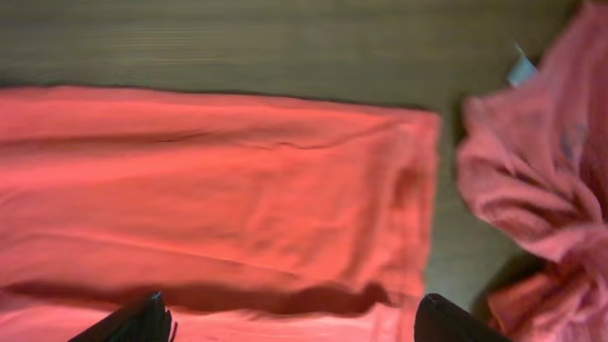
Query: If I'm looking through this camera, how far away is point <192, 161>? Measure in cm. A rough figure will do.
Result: 29 cm
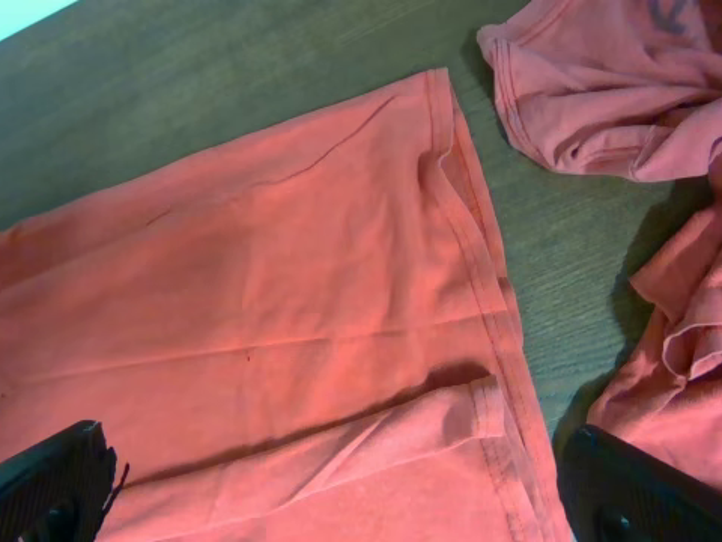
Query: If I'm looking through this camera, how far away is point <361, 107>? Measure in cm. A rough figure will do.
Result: 33 cm
